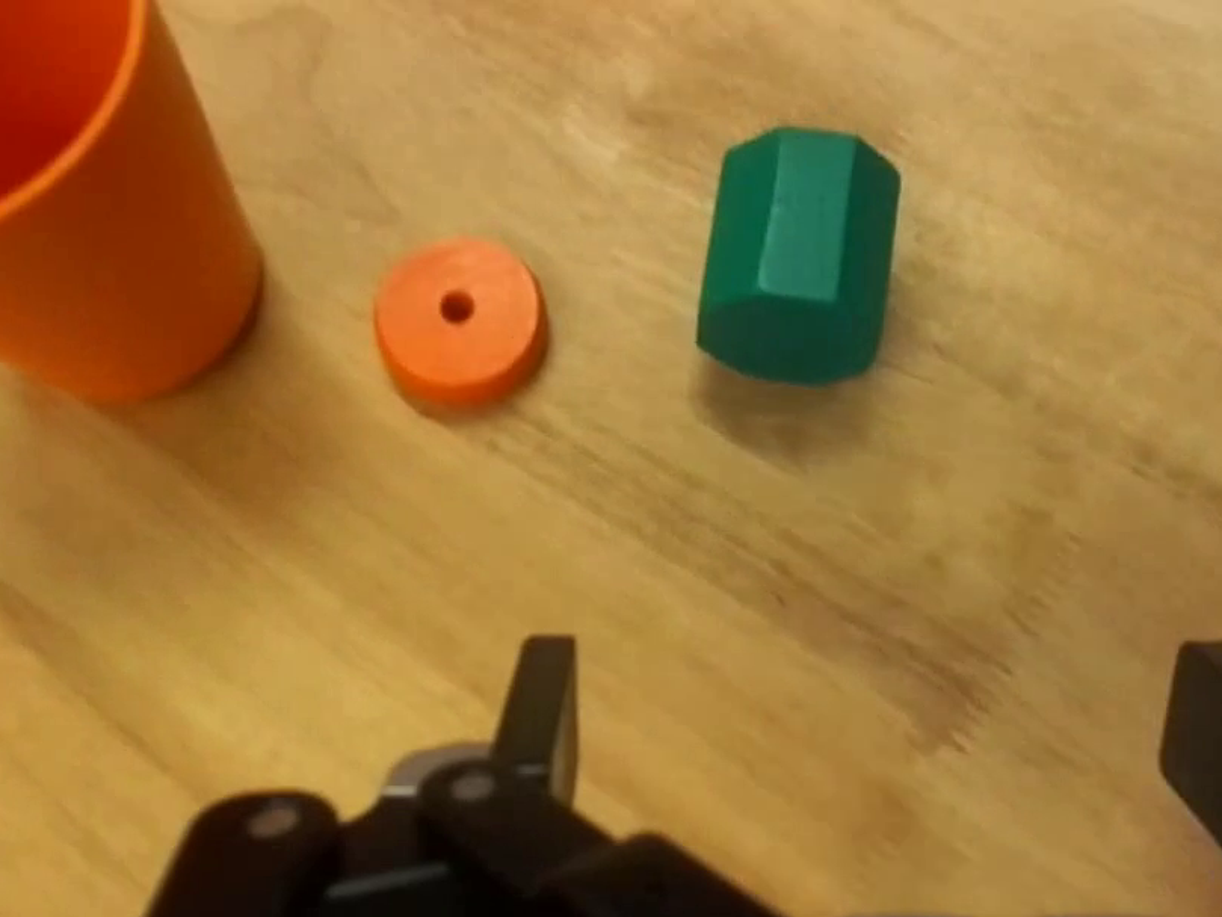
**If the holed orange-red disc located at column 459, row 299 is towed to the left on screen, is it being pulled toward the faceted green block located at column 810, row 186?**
No

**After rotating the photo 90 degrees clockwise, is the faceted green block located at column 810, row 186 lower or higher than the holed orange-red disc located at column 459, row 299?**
Lower

